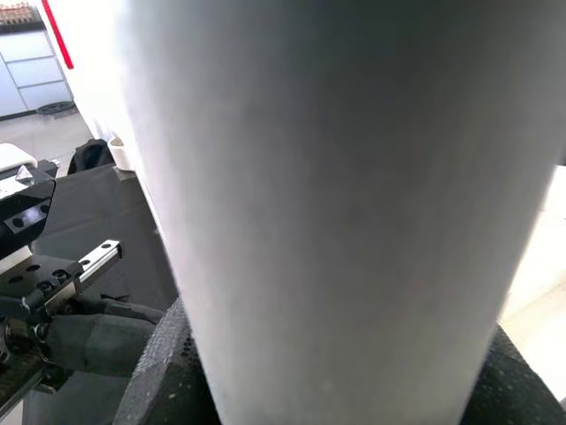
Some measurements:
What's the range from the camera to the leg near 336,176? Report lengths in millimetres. Around 46 mm.
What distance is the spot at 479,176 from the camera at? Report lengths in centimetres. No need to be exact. Around 5 cm.
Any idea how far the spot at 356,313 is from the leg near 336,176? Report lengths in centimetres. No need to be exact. Around 2 cm.
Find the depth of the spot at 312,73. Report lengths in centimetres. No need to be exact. Around 4 cm.
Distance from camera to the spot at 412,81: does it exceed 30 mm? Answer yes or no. Yes.
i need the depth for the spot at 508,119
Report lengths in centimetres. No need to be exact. Around 4 cm.
